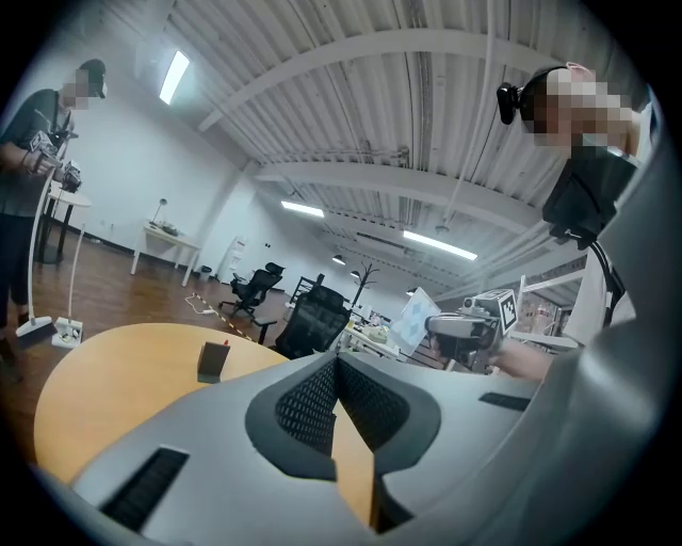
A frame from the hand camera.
Is pixel (393, 259) more in the foreground than the card stand seen at (213, 360)? No.
Going by depth from the camera, is pixel (270, 138) the nearer one relative to pixel (287, 300)? Yes.
depth of pixel (323, 348)
Use metres. 1.30
